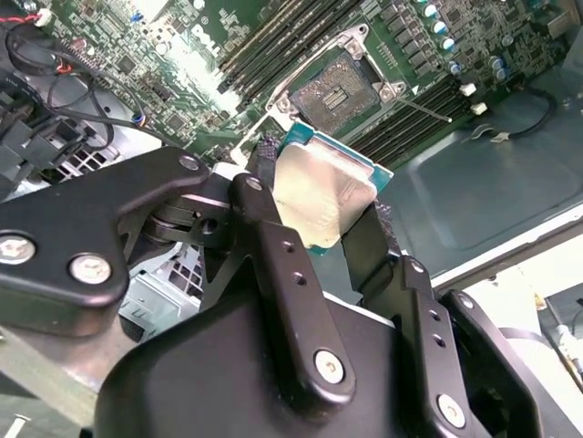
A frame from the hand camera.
[request] distance camera the cpu @ (324, 192)
A: 3 inches B: 6 inches C: 11 inches D: 2 inches
[reply] B: 6 inches
[request] Tell me the depth offset from point (203, 343) to point (470, 96).
A: 6 inches B: 9 inches C: 14 inches
[reply] B: 9 inches
[request] What is the depth value of point (89, 24)?
A: 11 inches B: 38 inches C: 20 inches
[reply] A: 11 inches
[request] Depth reading at point (225, 177)?
A: 19 inches B: 5 inches C: 12 inches D: 7 inches
[reply] B: 5 inches
[request] Need depth of point (138, 328) from the camera.
A: 14 inches B: 25 inches C: 8 inches
[reply] A: 14 inches
[request] How much distance lies between the cpu @ (324, 192) and point (470, 96), point to point?
A: 13 inches B: 8 inches C: 21 inches
[reply] B: 8 inches
